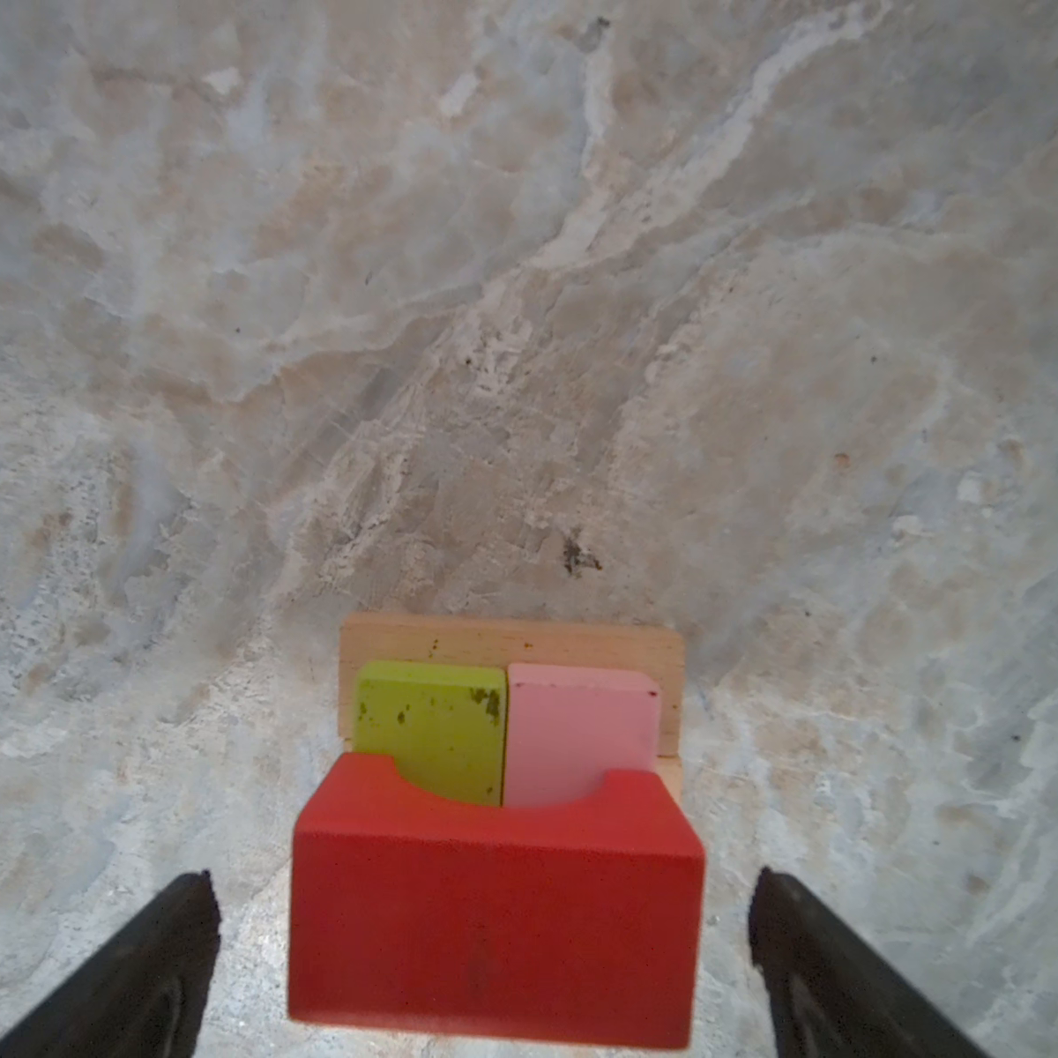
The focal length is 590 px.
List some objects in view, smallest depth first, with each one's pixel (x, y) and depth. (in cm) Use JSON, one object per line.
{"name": "red arch block", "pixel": [413, 908], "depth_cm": 8.6}
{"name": "pink block", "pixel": [568, 726], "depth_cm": 11.4}
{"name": "green block", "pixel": [443, 726], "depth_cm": 11.5}

